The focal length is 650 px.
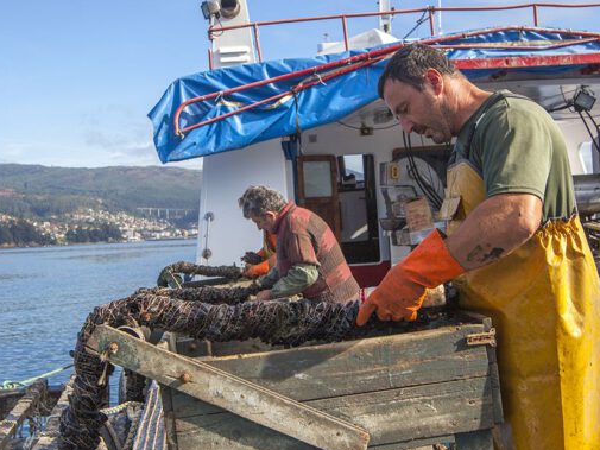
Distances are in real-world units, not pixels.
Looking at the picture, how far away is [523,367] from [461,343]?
25 cm

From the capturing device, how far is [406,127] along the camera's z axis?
2.50m

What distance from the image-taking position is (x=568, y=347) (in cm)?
225

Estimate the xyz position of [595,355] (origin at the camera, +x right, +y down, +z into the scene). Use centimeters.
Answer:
(106, 47, 235)

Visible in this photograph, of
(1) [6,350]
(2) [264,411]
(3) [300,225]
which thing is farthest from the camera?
(1) [6,350]

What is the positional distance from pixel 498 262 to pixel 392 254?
8396 mm

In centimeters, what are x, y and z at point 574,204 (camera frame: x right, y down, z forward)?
(101, -8, 241)

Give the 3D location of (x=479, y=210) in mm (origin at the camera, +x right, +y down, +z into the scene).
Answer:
(577, -46, 2096)

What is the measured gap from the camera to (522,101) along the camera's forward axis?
2272mm

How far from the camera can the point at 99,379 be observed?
2.43 meters

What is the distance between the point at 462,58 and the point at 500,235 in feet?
20.5

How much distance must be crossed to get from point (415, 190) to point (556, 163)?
767 cm

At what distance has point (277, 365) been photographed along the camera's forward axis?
2157mm

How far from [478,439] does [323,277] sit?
2717mm

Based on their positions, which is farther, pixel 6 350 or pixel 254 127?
pixel 6 350

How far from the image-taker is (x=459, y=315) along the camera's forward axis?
8.38 feet

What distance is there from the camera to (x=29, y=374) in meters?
20.3

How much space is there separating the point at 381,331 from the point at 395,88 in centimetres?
93

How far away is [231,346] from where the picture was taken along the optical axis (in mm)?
3200

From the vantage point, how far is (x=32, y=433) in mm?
9871

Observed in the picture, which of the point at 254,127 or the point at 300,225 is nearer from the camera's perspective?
the point at 300,225

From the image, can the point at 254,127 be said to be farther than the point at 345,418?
Yes

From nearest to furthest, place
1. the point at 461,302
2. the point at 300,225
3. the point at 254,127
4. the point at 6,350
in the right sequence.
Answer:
the point at 461,302, the point at 300,225, the point at 254,127, the point at 6,350
